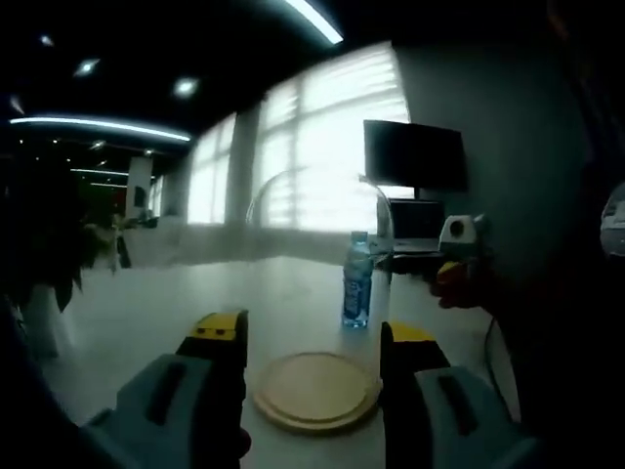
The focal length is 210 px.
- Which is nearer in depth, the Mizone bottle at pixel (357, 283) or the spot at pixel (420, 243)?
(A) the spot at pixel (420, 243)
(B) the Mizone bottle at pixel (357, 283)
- B
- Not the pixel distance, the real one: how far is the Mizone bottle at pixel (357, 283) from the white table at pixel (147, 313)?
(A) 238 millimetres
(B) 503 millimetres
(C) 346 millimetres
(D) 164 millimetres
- B
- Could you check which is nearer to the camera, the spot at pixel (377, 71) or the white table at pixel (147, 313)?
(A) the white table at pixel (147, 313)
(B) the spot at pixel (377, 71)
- A
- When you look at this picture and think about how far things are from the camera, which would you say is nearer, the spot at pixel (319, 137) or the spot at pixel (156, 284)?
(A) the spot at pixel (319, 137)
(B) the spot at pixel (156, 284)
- B
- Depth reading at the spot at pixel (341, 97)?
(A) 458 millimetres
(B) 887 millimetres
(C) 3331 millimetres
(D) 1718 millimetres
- D
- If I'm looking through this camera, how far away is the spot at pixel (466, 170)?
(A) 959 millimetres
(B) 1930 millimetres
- A
